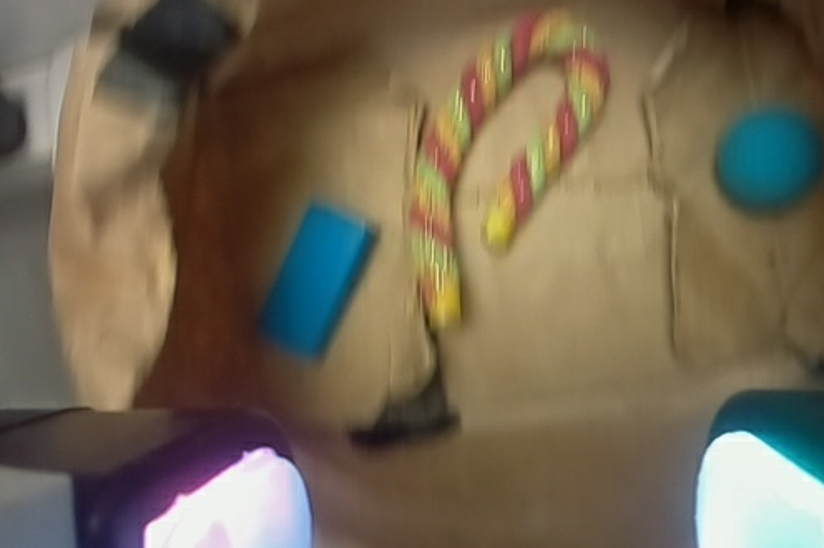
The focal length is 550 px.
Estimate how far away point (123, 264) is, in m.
0.15
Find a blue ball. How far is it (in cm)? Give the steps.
Position in the image: (770, 155)
Edge pixels: (770, 105), (770, 211)
Size in pixels = 211 - 105 = 106 px
Physical size ~ 4.3 cm
Depth = focal length * physical size / size in pixels = 550 * 4.3 / 106 = 22.3 cm
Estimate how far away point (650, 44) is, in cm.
24.0
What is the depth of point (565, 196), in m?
0.24
